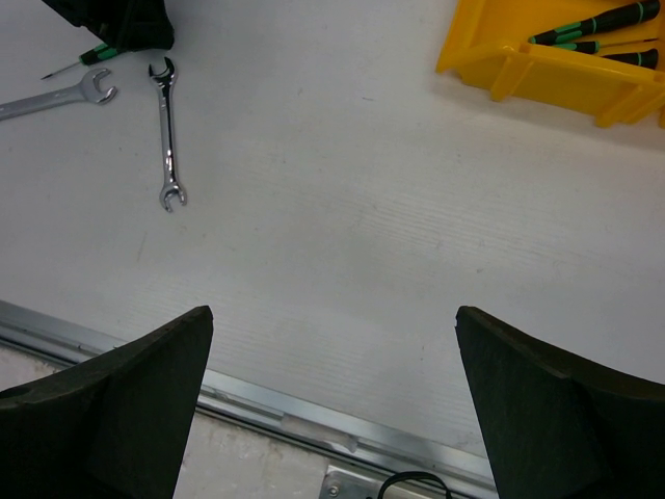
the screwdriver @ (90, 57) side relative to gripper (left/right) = left
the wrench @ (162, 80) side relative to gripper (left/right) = left
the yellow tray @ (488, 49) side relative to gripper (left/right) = right
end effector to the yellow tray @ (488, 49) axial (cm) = 21
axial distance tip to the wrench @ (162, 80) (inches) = 12
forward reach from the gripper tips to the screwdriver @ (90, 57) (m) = 0.32
